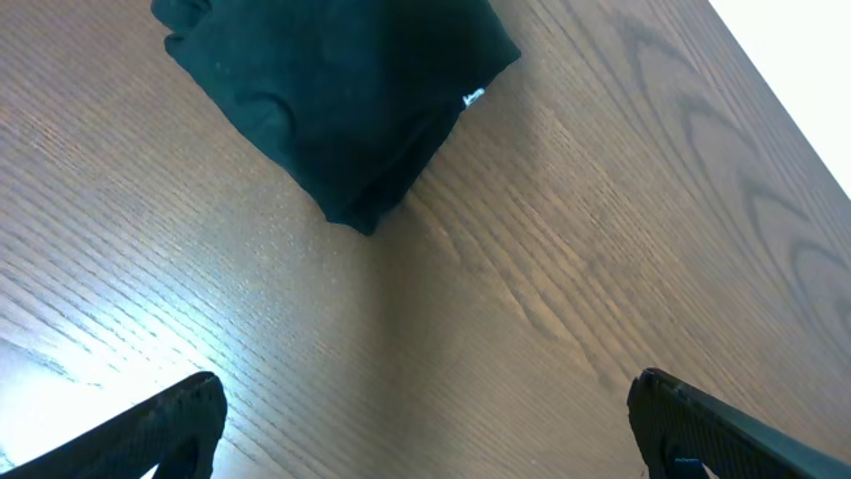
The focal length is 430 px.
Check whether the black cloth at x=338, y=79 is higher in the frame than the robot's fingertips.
Yes.
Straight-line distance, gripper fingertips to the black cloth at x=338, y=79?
8.2 in.
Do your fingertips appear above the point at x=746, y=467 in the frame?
Yes.
